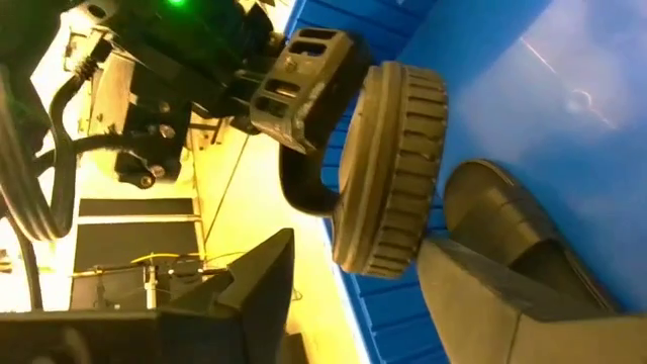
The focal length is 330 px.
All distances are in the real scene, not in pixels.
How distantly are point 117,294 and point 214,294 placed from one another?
3394mm

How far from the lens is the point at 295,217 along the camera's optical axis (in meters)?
2.70

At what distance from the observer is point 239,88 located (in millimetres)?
165

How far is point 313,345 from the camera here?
96.61 inches

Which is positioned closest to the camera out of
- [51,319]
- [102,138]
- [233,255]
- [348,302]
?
[51,319]

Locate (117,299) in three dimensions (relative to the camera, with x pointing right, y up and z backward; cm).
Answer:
(-179.5, -98.4, -278.7)

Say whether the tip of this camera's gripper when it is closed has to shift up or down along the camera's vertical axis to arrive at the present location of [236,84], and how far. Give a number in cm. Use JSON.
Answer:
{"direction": "up", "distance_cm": 7.0}

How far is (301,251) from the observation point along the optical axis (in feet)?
8.54

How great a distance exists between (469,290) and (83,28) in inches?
7.20

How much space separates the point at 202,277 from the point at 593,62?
11.215 feet

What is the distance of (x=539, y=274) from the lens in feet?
0.95

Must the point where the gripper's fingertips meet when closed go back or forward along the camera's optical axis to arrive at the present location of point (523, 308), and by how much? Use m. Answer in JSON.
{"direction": "back", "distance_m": 0.052}

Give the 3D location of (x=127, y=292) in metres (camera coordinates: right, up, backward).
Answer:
(-1.738, -0.939, -2.837)

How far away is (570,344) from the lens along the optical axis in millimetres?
47

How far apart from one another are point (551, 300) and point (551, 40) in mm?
330

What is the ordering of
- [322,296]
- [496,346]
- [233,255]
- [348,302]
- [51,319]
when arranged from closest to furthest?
[51,319]
[496,346]
[348,302]
[322,296]
[233,255]

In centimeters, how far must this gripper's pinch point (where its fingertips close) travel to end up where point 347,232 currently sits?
0.5

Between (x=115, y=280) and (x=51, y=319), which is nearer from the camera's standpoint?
(x=51, y=319)

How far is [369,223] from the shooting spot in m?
0.11

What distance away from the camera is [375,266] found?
0.379ft

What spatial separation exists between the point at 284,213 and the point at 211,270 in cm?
115.4

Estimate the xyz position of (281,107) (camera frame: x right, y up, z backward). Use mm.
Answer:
(-19, 32, -136)

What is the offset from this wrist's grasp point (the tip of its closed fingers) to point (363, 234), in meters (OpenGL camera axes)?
(0.002, 0.003, 0.000)

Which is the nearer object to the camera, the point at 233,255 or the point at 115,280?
the point at 115,280

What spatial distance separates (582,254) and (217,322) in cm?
34.2

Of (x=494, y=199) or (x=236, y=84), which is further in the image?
(x=494, y=199)

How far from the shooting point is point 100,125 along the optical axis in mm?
145
